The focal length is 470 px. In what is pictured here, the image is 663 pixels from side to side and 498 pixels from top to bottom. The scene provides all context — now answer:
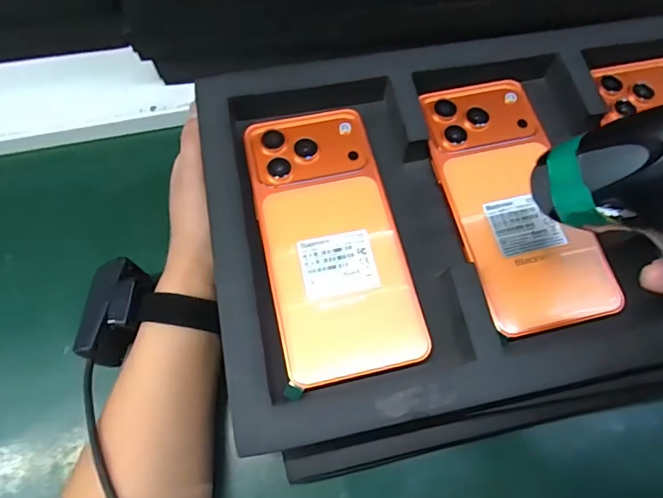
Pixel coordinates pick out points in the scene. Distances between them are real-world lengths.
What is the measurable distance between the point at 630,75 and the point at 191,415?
371 millimetres

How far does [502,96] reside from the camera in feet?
1.014

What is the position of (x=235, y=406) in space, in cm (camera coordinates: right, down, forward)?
(-4.5, 7.3, 21.7)

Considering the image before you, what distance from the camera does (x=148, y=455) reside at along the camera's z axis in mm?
268

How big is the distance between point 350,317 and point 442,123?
0.140m

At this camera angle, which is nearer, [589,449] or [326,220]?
[326,220]

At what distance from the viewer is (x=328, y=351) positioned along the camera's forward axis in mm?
244

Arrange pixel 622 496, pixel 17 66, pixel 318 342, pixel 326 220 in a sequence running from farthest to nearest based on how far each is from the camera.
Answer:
pixel 17 66, pixel 622 496, pixel 326 220, pixel 318 342

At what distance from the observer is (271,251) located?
0.861ft

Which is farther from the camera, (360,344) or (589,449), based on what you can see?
(589,449)

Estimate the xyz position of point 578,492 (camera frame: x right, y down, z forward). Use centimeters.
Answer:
(18.1, 17.9, 34.0)

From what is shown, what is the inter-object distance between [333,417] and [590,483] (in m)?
0.240

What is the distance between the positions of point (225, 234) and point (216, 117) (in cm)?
7.7

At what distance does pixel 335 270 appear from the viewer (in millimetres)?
260

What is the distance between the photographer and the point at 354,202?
0.278 m

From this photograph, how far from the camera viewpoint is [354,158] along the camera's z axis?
288 mm

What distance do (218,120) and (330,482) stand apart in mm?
257

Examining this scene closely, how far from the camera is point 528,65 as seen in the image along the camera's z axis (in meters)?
0.321

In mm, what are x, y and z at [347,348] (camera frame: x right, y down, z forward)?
(9, 52, 246)

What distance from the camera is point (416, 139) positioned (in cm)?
28.1

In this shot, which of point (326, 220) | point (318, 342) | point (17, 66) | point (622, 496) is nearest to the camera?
point (318, 342)

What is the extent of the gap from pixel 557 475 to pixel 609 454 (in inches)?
1.55

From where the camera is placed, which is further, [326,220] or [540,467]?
[540,467]
